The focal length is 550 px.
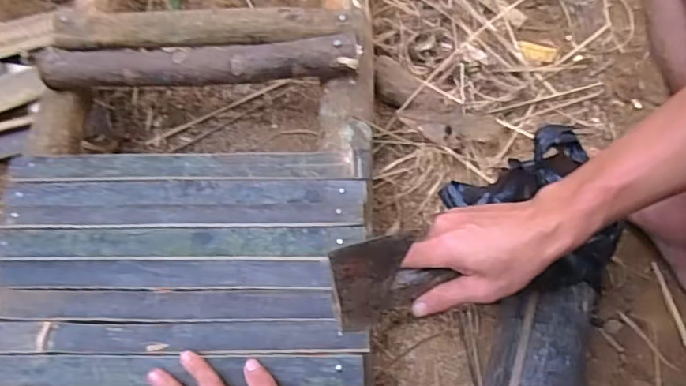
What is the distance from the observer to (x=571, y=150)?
55.1cm

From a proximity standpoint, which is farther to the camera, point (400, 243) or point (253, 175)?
point (253, 175)

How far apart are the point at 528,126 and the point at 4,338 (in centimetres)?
67.4

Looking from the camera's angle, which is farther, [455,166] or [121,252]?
[455,166]

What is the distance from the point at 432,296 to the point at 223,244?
0.237 meters

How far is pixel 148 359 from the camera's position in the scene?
20.74 inches

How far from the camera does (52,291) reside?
0.561 metres

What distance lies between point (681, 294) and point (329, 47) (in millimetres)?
502

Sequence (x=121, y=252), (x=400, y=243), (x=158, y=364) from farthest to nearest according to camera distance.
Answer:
(x=121, y=252) > (x=158, y=364) > (x=400, y=243)

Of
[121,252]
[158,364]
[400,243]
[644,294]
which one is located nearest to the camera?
[400,243]

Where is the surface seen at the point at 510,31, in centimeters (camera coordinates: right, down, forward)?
(24.6, -23.7, 80.7)

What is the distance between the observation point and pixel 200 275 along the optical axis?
0.560m

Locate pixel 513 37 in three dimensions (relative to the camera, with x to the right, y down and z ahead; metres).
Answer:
(0.251, -0.229, 0.810)

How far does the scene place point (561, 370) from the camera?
0.512 meters

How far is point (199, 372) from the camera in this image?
0.501 meters

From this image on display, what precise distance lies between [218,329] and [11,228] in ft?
0.879

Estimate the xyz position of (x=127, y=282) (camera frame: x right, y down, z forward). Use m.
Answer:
(-0.222, 0.092, 0.562)

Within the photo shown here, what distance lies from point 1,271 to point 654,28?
68.7cm

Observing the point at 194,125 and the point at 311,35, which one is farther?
the point at 194,125

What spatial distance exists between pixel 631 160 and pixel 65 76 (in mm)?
611

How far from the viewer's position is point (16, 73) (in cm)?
81.3

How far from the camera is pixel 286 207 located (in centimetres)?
59.0

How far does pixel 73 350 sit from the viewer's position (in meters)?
0.534
